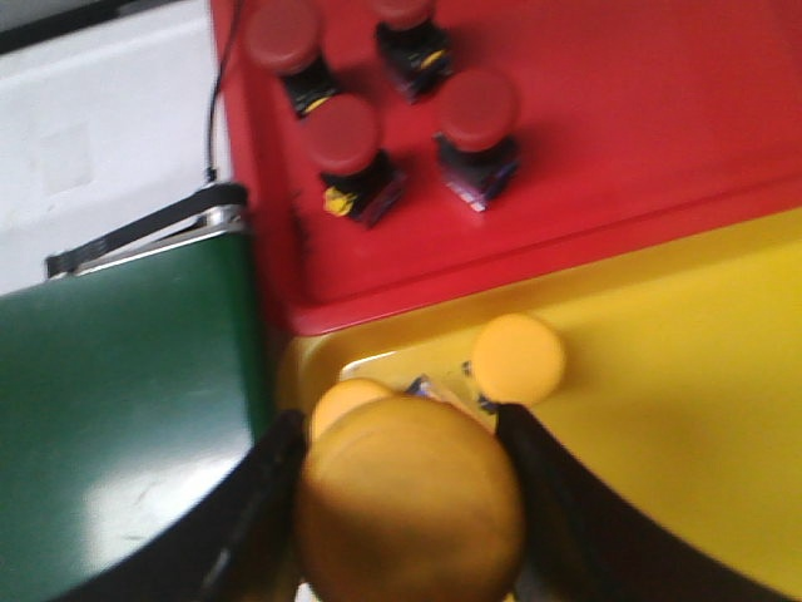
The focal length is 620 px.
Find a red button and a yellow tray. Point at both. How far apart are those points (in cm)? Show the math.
Red button: at (478, 103), depth ≈ 27.9 cm
Yellow tray: at (678, 401), depth ≈ 30.9 cm
Difference in the image plane ≈ 17.4 cm
Depth difference = 30.9 − 27.9 = 3.0 cm
Total distance = √(difference in the image plane² + depth difference²) = √(17.4² + 3.0²) = 17.7 cm
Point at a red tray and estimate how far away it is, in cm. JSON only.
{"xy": [658, 132], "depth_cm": 34.3}
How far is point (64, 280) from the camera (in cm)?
29.3
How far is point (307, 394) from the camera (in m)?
0.307
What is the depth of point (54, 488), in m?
0.271
